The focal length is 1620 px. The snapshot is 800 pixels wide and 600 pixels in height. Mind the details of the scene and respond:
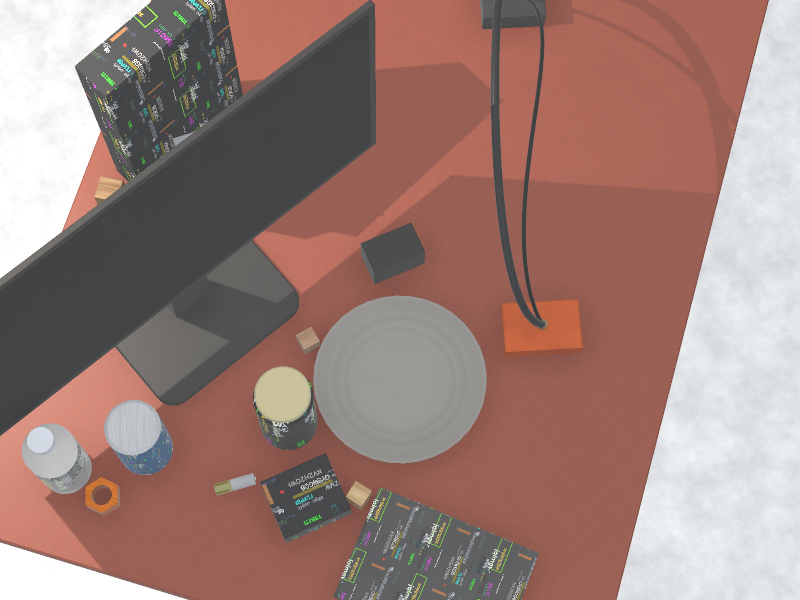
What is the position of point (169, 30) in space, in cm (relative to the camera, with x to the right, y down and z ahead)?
(-26.0, -30.4, 182.7)

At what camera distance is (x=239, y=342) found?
2.027 metres

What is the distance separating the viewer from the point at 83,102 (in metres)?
3.078

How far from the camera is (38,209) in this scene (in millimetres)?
3011

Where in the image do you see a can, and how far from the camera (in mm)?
(138, 437), 1874 mm

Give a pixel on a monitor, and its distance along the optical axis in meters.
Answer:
[190,237], 1.821 meters

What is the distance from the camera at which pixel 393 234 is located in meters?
2.033

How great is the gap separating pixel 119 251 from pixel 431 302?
47.2cm

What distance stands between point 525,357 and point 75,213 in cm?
60.7

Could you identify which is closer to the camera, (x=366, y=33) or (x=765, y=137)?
(x=366, y=33)

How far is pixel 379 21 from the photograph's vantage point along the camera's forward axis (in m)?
2.176

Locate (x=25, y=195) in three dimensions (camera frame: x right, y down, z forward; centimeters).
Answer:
(-69.8, -19.5, 301.9)

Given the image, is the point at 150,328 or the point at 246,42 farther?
the point at 246,42

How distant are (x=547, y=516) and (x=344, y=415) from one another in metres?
0.277

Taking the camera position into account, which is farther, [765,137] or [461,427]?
[765,137]

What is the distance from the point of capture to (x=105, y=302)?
179.5cm

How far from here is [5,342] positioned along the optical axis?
168.6 centimetres

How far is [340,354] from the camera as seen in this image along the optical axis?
6.634 feet

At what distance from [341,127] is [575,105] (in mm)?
400
